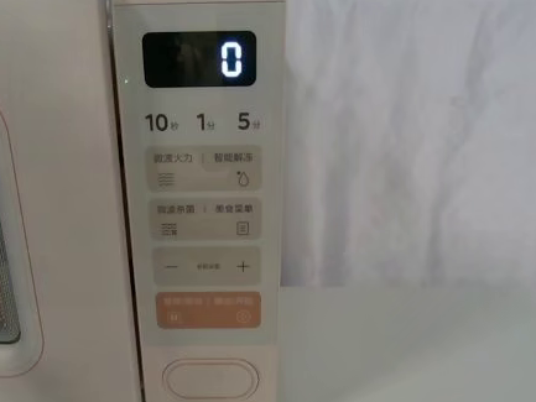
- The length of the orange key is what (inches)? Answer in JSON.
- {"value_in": 2.3}
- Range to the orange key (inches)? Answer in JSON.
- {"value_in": 10.7}
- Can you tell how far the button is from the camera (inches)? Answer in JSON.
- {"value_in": 11.4}
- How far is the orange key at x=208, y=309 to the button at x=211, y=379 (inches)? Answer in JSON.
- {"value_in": 1.8}
